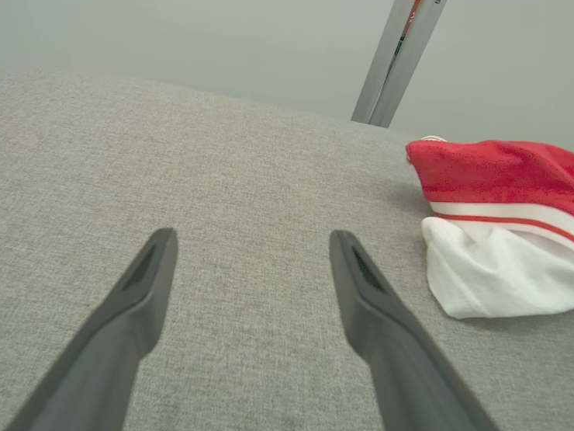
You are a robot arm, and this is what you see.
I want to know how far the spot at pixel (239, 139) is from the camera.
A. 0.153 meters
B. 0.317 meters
B. 0.317 meters
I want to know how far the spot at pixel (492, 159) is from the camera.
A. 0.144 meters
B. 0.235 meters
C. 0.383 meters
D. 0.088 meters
B. 0.235 meters
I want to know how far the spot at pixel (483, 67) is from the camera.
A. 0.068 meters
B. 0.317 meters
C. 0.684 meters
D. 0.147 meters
C. 0.684 meters
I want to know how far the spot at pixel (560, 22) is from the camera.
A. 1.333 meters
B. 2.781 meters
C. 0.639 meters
C. 0.639 meters
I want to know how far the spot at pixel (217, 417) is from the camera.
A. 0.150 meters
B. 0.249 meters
A. 0.150 meters
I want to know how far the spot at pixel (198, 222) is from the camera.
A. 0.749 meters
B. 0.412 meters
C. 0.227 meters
C. 0.227 meters
